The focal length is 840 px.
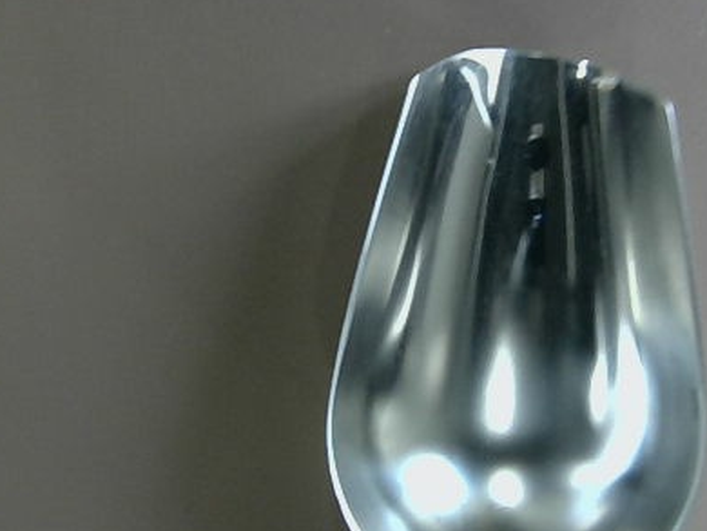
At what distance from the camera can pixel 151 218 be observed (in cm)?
23.7

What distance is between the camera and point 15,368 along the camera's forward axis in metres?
0.245

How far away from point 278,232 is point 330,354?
3.8cm

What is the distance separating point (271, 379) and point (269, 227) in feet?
0.145

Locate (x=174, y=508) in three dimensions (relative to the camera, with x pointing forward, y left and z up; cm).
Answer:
(25.1, 5.2, -7.1)

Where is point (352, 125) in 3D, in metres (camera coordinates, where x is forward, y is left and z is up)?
(0.231, 0.000, 0.039)

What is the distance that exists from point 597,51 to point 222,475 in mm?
161

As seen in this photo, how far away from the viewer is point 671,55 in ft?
0.741

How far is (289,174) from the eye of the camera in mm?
233

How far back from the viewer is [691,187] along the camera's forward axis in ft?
0.761

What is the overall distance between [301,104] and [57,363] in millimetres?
102

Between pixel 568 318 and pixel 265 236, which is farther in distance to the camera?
pixel 265 236

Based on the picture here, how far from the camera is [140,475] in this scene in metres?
0.250

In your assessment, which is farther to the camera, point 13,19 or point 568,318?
point 13,19

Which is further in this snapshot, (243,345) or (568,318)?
(243,345)

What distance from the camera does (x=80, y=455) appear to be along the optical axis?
0.249 m

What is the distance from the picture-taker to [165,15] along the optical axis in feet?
0.744

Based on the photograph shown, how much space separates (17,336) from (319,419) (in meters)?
0.089

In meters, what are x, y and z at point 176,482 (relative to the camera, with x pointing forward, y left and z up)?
(0.250, 0.052, -0.064)

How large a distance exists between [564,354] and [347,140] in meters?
0.082

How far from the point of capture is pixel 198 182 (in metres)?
0.234
